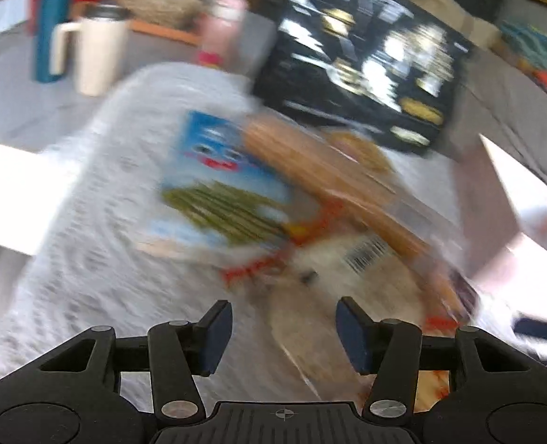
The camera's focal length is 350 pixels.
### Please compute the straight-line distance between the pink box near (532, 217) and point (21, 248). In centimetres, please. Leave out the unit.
82.9

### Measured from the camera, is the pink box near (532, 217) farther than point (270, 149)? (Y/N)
Y.

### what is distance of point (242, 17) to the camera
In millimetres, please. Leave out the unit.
627

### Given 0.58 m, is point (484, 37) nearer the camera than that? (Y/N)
N.

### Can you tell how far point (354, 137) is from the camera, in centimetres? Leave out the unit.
28.4

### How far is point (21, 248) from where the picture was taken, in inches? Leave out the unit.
20.2

